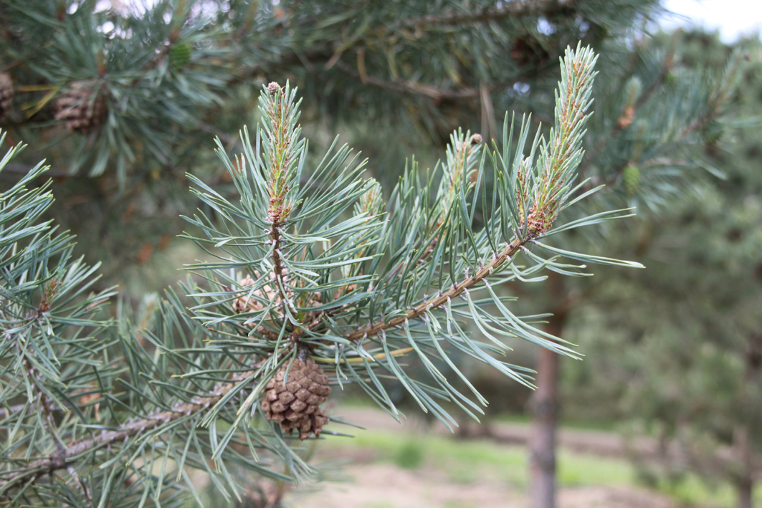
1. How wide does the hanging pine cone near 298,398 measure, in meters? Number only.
0.032
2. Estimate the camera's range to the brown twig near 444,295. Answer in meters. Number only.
0.347
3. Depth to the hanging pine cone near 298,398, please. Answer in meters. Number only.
0.343
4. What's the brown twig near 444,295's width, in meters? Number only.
0.005
